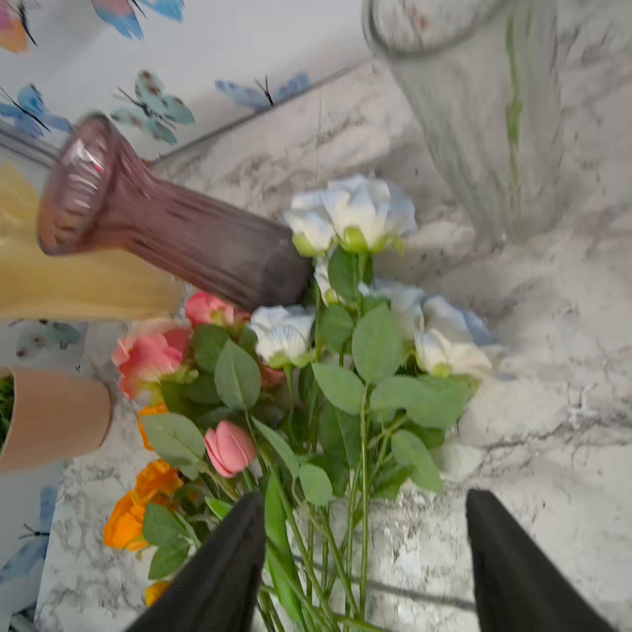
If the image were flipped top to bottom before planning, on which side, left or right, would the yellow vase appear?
left

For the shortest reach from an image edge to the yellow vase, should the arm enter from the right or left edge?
left

